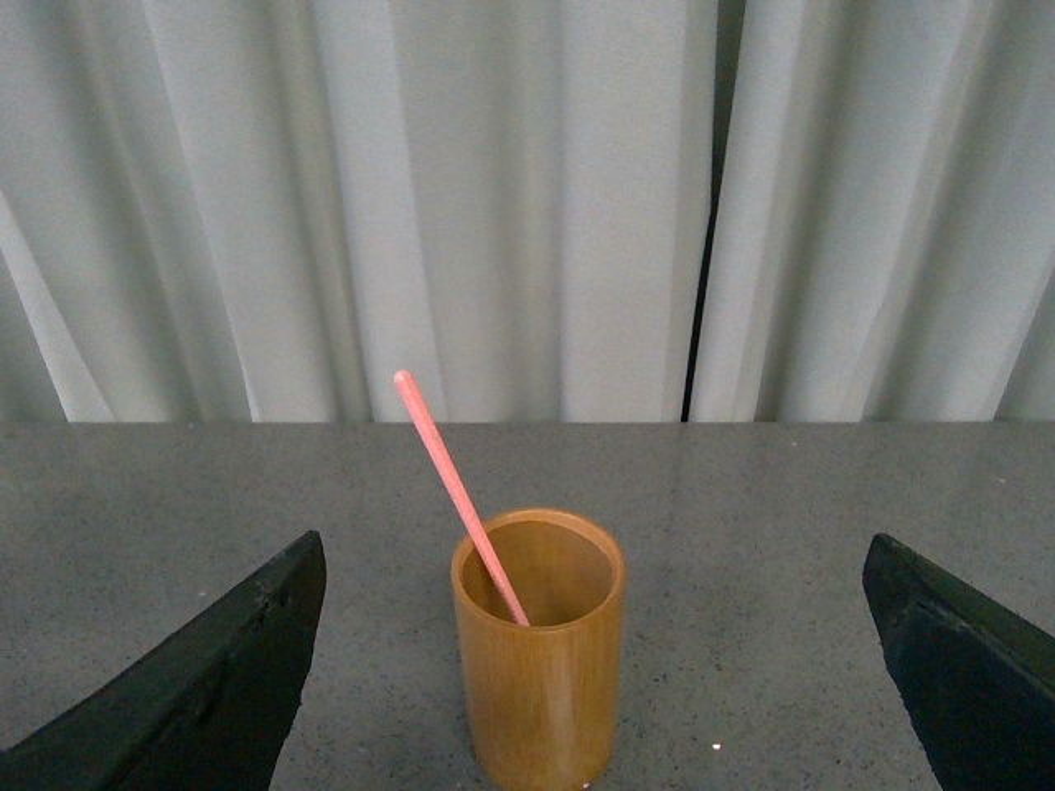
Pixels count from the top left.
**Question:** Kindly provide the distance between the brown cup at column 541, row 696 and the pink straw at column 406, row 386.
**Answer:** 0.154 meters

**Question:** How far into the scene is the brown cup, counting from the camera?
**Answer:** 0.296 meters

